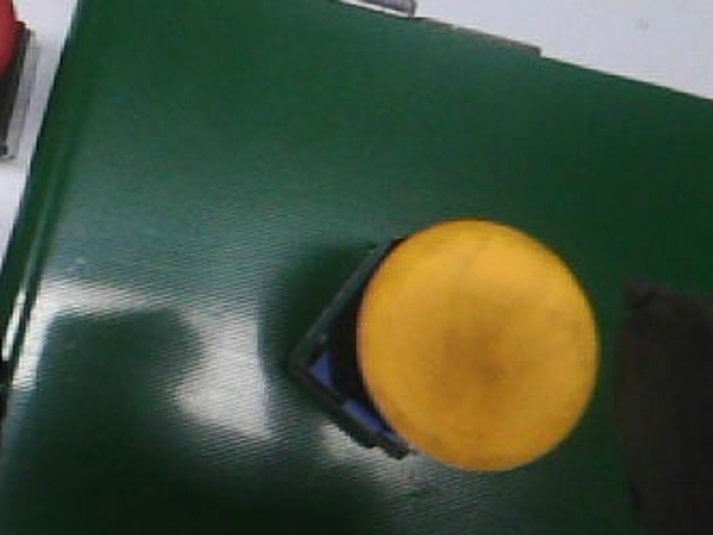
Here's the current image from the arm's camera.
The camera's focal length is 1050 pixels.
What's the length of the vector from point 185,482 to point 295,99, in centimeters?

About 8.7 centimeters.

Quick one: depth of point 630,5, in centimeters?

About 33.4 centimeters.

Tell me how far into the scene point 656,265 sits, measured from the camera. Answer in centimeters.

About 25.5 centimeters.

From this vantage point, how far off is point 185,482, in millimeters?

About 231 millimeters.

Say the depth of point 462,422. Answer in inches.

About 6.6 inches.

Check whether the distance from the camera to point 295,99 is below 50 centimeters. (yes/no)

Yes.

